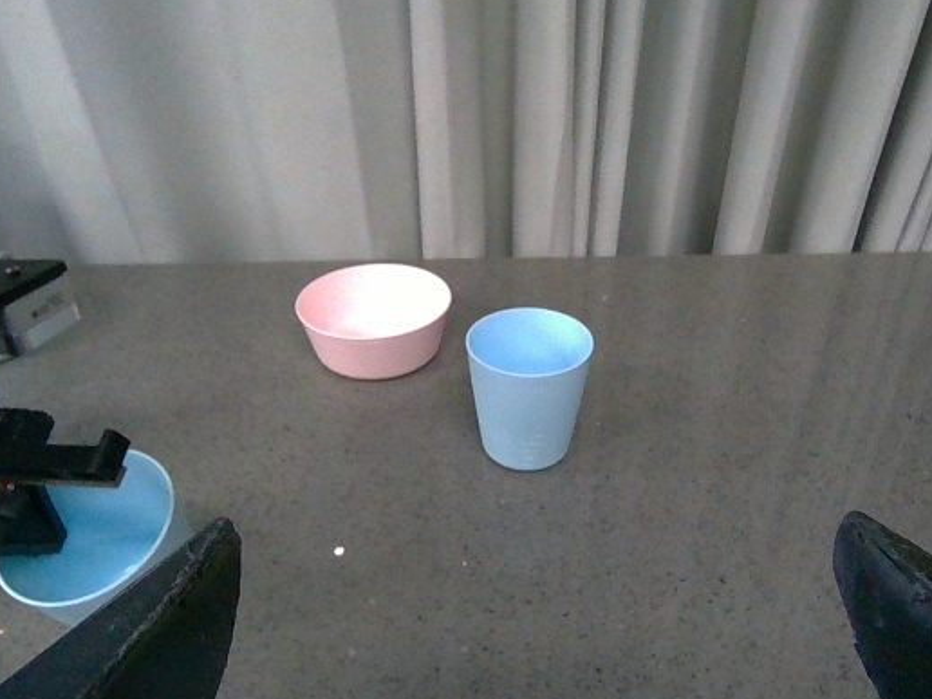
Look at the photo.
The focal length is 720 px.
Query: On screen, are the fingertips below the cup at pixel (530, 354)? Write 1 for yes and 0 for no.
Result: 1
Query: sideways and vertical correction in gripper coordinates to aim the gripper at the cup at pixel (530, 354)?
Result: right 27 mm and down 157 mm
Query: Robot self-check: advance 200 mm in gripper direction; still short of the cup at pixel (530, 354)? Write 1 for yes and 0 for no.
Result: 1
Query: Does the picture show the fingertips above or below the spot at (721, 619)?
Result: above
